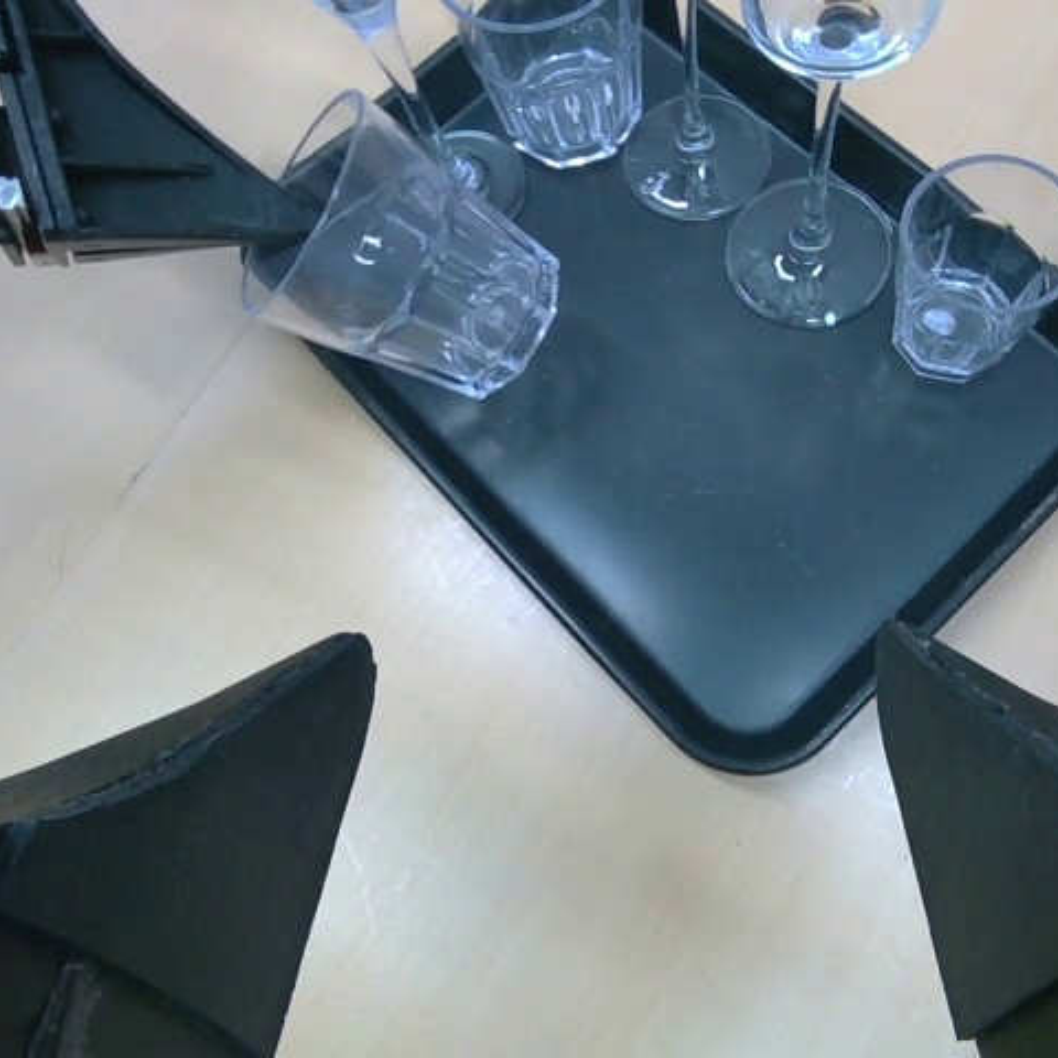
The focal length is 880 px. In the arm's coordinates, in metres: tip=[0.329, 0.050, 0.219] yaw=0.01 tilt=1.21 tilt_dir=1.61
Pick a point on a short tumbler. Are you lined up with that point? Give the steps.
Short tumbler: at (979, 265)
Spot straight below the gripper: (681, 747)
Gap right in the picture ≈ 0.124 m
Gap up in the picture ≈ 0.186 m
Picture right, in the arm's axes = (cos(yaw), sin(yaw)) = (cos(0.01), sin(0.01)) = (1.000, 0.010)
Picture up, in the arm's axes = (-sin(yaw), cos(yaw)) = (-0.010, 1.000)
Move = gap right * picture right + gap up * picture up = 0.124 * (1.000, 0.010) + 0.186 * (-0.010, 1.000) = (0.122, 0.187) m
New position = tip + move = (0.329, 0.050) + (0.122, 0.187) = (0.451, 0.237) m
Length of the move = sqrt(0.122^2 + 0.187^2) = 0.223 m
Lined up (within 0.02 m)? 0.223 >= 0.02, so no
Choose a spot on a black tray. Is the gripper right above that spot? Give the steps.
Black tray: at (781, 508)
Spot straight below the gripper: (681, 747)
Gap right in the picture ≈ 0.041 m
Gap up in the picture ≈ 0.096 m
Picture right, in the arm's axes = (cos(yaw), sin(yaw)) = (cos(0.01), sin(0.01)) = (1.000, 0.010)
Picture up, in the arm's axes = (-sin(yaw), cos(yaw)) = (-0.010, 1.000)
Move = gap right * picture right + gap up * picture up = 0.041 * (1.000, 0.010) + 0.096 * (-0.010, 1.000) = (0.040, 0.096) m
New position = tip + move = (0.329, 0.050) + (0.040, 0.096) = (0.369, 0.146) m
Length of the move = sqrt(0.040^2 + 0.096^2) = 0.104 m
Lined up (within 0.02 m)? 0.104 >= 0.02, so no
